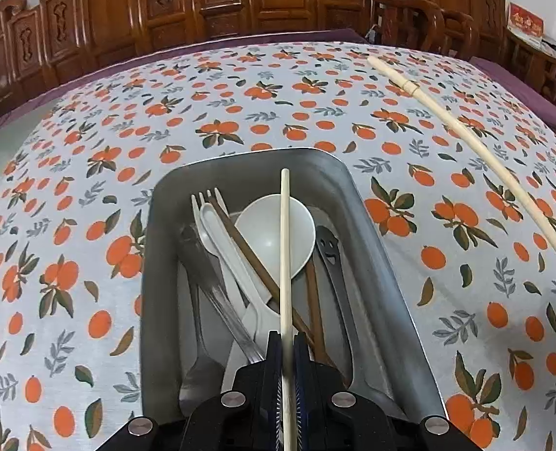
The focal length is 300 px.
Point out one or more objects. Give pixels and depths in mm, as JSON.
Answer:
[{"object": "metal tray", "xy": [352, 208], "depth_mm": 183}, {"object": "pale fork", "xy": [202, 231], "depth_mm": 199}, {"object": "cream chopstick", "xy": [285, 238], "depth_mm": 158}, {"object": "grey smiley-face spoon", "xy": [330, 247], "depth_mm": 209}]

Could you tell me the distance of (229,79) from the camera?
0.43 meters

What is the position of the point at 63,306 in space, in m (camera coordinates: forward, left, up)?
(0.184, 0.170, -0.057)

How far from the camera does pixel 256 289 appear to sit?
16.8 centimetres

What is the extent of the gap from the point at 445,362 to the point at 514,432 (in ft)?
0.26

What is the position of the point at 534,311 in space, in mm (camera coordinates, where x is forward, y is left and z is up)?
(166, -205, -60)

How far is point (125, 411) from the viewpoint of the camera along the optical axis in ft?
0.45

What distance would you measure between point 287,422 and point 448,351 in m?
0.12

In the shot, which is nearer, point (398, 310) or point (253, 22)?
point (398, 310)

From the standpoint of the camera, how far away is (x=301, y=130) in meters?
0.31

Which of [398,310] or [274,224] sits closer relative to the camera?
[398,310]

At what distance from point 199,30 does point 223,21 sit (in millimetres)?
105

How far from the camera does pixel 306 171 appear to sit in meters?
0.20

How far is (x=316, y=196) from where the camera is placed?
0.22 m

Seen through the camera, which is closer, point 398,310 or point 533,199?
point 398,310

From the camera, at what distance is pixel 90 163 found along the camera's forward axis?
30.4 cm

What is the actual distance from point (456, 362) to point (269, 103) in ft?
1.12

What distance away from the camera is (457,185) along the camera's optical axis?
0.844 ft
